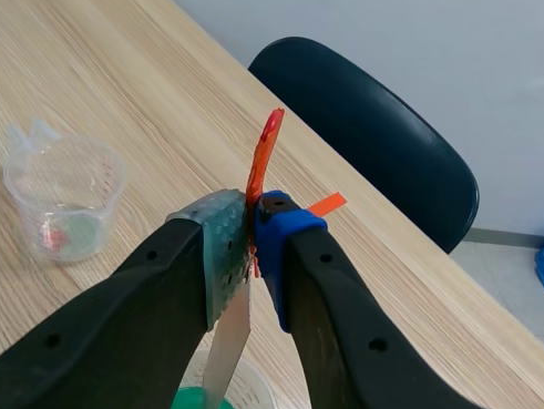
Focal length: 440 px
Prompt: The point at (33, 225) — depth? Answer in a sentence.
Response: The point at (33, 225) is at a depth of 35.4 cm.

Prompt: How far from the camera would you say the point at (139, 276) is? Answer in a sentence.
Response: The distance between the lens and the point at (139, 276) is 8.2 cm.

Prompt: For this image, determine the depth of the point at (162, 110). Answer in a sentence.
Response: The point at (162, 110) has a depth from the camera of 58.8 cm.

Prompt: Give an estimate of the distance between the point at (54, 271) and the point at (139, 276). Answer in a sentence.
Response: The real-world distance between the point at (54, 271) and the point at (139, 276) is approximately 36.3 cm.

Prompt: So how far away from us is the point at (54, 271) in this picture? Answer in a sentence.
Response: Looking through the camera, the point at (54, 271) is about 39.9 cm away.

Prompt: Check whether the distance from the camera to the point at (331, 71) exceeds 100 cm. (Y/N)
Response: N

